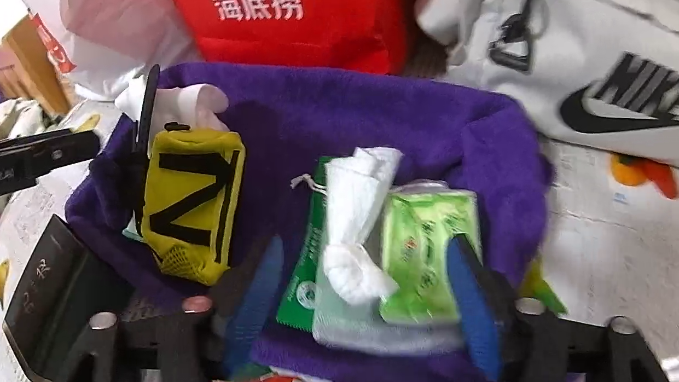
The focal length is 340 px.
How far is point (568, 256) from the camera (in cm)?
18.8
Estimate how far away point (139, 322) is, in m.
0.068
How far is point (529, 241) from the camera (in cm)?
17.0
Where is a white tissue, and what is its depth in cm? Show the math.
Position in the image: (358, 181)
Edges: (358, 305), (363, 149)
Size in pixels = sqrt((363 - 358)^2 + (305 - 149)^2) = 156 px
True size ≈ 8.8 cm
Distance from the camera = focal length * true size / size in pixels = 340 * 8.8 / 156 = 19.2 cm
